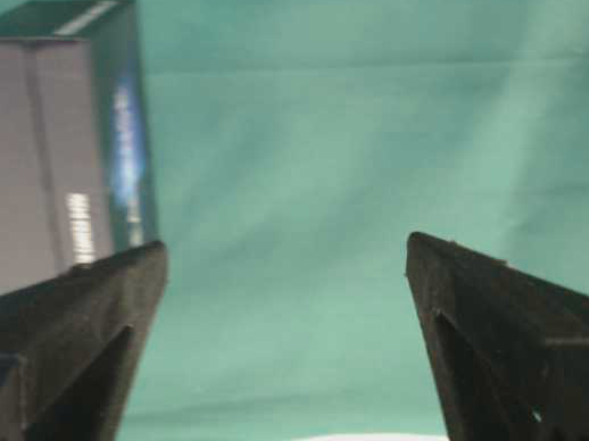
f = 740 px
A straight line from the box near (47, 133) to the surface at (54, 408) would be 6.9 inches long.
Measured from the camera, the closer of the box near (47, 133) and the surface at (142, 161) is the box near (47, 133).
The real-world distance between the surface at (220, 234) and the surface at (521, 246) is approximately 6.3 inches.
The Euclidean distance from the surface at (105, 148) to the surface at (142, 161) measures 2.6 inches.
